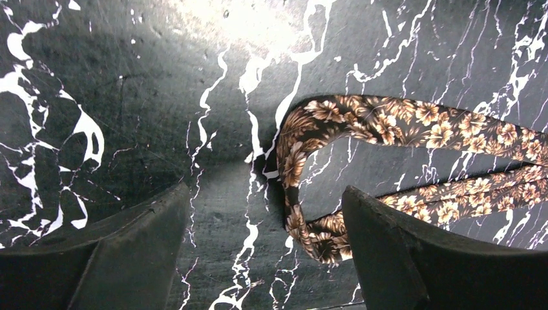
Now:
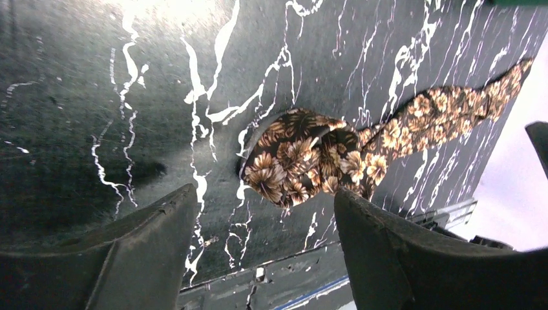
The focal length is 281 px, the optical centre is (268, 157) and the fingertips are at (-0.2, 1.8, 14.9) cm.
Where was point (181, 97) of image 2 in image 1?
[242, 158]
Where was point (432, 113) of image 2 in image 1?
[519, 170]
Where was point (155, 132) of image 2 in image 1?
[217, 186]
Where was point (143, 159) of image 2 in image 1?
[204, 208]
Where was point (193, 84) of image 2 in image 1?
[253, 147]
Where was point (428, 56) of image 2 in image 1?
[516, 110]
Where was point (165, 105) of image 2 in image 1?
[227, 165]
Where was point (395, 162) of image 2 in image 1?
[466, 220]
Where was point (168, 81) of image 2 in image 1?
[232, 145]
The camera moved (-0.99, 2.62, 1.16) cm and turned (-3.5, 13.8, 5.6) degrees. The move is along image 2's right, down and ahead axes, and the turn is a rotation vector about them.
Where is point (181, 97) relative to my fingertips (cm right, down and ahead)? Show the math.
Match in image 1: (242, 158)
Lens distortion: small
Without the rotation = (242, 158) rotated by (3.5, -13.8, -5.6) degrees = (170, 146)
Parallax in y = 146 - 97 = 49 px
Pixels from centre = 146 - 157 = -11 px
Depth = (focal length * move down - pixels from centre * move ahead) / parallax = (281 * 2.62 - (-11) * 1.16) / 49 = (736.22 - (-12.76)) / 49 = 748.98 / 49 = 15.3 cm
Right of the camera = (x - centre x) * depth / focal length = (181 - 268) * 15.3 / 281 = -4.7 cm
Down from the camera = (y - centre y) * depth / focal length = (97 - 157) * 15.3 / 281 = -3.3 cm
Offset = (right, down, depth) - fingertips = (-4.7, -3.3, 15.3) - (-0.2, 1.8, 14.9) = (-4.5, -5.1, 0.4) cm
Is that point where the fingertips would close? no
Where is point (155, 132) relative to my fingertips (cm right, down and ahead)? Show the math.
Match in image 1: (217, 186)
Lens distortion: small
Without the rotation = (217, 186) rotated by (3.5, -13.8, -5.6) degrees = (146, 179)
Parallax in y = 179 - 132 = 47 px
Pixels from centre = 179 - 157 = 22 px
Depth = (focal length * move down - pixels from centre * move ahead) / parallax = (281 * 2.62 - 22 * 1.16) / 47 = (736.22 - 25.52) / 47 = 710.7 / 47 = 15.1 cm
Right of the camera = (x - centre x) * depth / focal length = (155 - 268) * 15.1 / 281 = -6.1 cm
Down from the camera = (y - centre y) * depth / focal length = (132 - 157) * 15.1 / 281 = -1.3 cm
Offset = (right, down, depth) - fingertips = (-6.1, -1.3, 15.1) - (-0.2, 1.8, 14.9) = (-5.9, -3.1, 0.2) cm
Is that point where the fingertips would close? no
